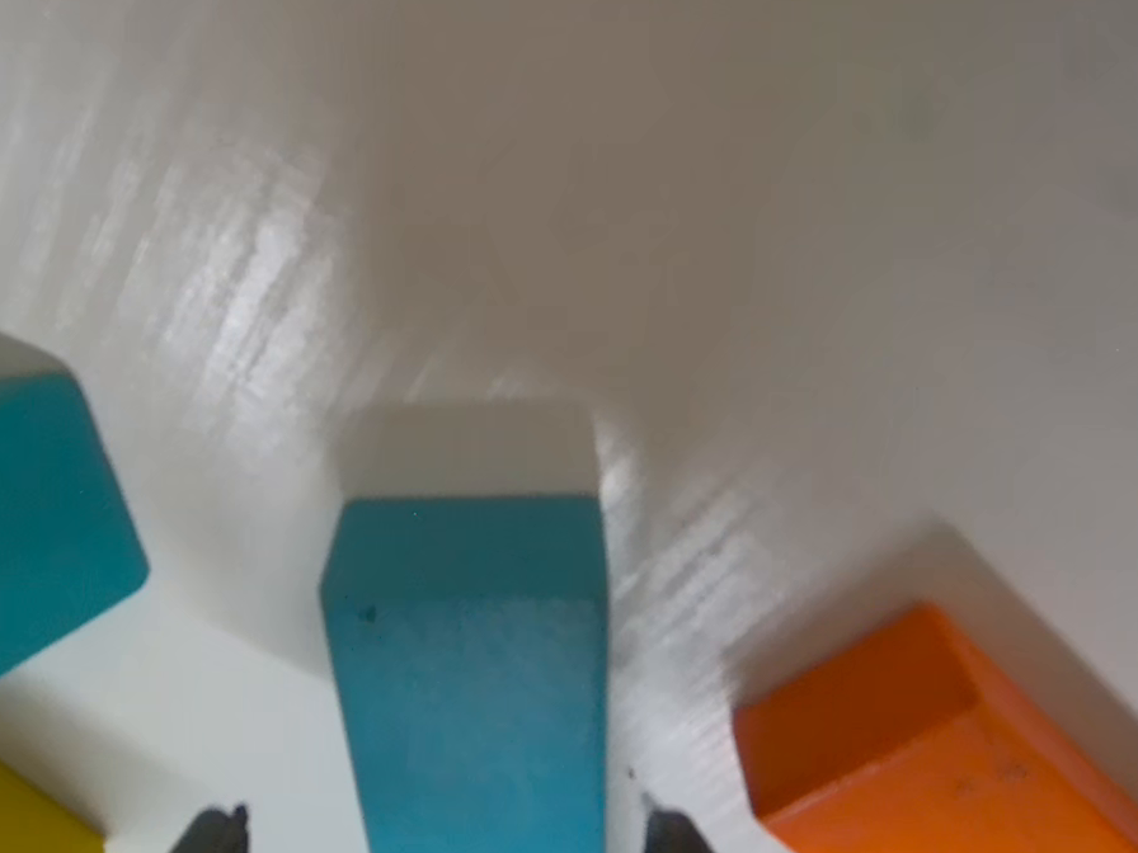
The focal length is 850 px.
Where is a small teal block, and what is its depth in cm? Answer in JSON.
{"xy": [466, 585], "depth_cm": 8.3}
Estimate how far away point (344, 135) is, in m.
0.077
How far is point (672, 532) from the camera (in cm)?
9.6
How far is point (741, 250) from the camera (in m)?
0.081
